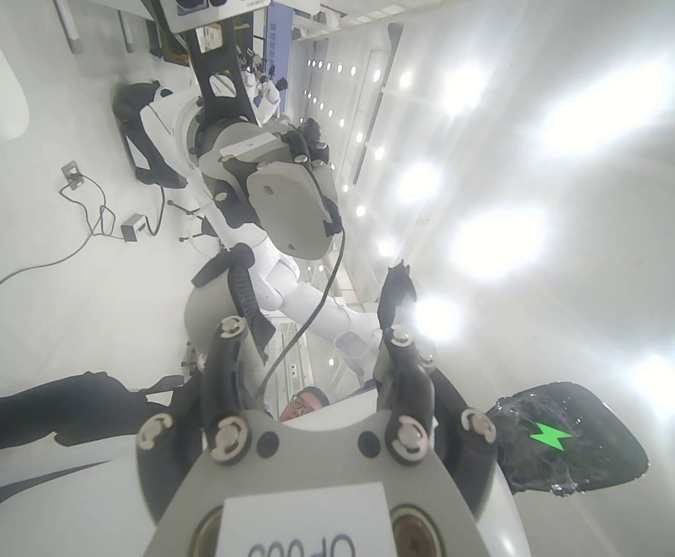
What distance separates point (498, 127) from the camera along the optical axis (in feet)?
13.76

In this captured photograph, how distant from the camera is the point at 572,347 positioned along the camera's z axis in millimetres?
3565

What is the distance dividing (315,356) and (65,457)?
258.04 inches

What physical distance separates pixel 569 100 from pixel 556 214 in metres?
1.65

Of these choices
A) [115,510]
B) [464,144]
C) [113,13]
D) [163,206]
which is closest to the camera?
[115,510]

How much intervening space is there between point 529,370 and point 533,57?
5125 millimetres

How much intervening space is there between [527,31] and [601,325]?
15.589 ft

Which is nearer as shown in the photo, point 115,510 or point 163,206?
point 115,510

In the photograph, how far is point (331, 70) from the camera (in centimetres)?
743.7

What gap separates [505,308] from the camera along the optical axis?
13.997ft

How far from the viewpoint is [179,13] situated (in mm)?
114

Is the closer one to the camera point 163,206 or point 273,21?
point 163,206

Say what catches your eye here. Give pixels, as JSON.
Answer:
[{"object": "zip tie", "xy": [311, 317]}]

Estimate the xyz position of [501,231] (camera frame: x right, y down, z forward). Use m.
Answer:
(3.183, -0.820, 4.243)

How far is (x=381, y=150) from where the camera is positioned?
20.820ft

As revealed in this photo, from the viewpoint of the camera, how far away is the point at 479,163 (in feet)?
14.65

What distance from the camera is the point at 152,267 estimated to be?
7.311 feet

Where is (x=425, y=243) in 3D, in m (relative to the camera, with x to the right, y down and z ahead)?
(2.353, -0.779, 5.493)
